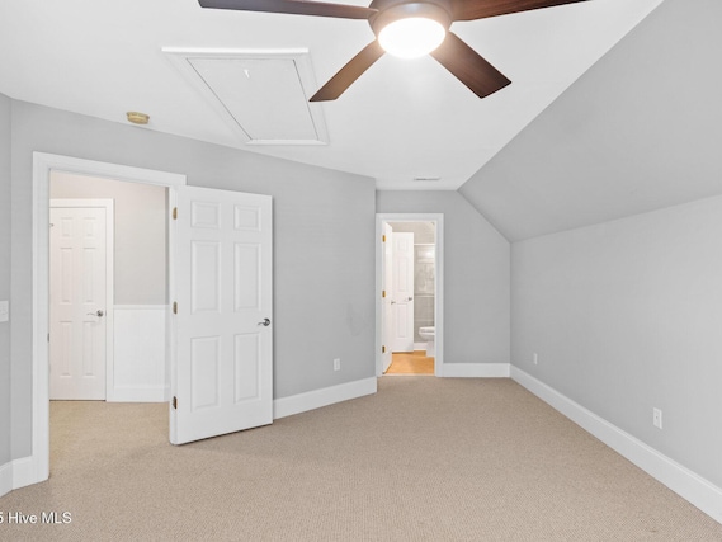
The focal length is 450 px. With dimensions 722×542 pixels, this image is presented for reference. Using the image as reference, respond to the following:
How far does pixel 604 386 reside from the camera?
359 cm

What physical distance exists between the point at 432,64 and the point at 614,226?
207 cm

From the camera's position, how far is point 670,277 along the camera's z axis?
2871 mm

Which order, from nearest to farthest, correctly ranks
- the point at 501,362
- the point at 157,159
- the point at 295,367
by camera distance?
1. the point at 157,159
2. the point at 295,367
3. the point at 501,362

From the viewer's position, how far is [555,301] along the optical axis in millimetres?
4546

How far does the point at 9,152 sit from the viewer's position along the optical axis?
9.37 feet

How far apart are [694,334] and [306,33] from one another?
8.97ft

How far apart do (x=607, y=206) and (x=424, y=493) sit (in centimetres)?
246

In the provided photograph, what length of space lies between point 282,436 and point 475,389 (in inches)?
97.8

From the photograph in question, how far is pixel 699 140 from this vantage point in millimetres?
2251

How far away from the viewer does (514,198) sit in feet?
15.2

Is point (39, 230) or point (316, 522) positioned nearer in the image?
point (316, 522)

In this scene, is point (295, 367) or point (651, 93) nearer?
point (651, 93)

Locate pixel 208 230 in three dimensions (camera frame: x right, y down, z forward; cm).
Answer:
(-125, -33, 371)

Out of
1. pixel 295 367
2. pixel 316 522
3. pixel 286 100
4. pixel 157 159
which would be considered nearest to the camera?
pixel 316 522

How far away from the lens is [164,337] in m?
4.70

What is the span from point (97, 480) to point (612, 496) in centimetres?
322

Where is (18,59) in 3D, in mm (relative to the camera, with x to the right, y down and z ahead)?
(-1798, -1111, 2373)

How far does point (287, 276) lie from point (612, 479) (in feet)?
10.1

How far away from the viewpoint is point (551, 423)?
13.2 feet

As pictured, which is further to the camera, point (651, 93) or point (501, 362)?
point (501, 362)

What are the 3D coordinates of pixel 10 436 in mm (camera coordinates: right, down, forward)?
(-2209, 1041, 2853)

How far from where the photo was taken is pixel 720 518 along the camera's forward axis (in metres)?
2.39
